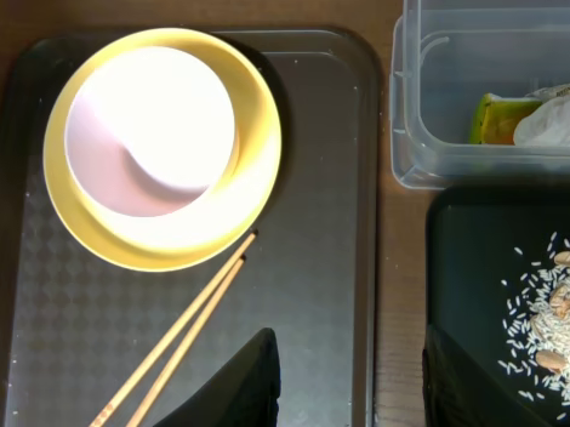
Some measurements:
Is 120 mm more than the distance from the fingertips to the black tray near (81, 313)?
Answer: nope
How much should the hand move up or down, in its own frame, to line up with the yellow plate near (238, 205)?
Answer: 46 mm down
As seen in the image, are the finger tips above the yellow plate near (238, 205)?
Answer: nope
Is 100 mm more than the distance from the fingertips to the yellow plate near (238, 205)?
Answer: nope
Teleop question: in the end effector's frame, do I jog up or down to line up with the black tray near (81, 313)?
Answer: down
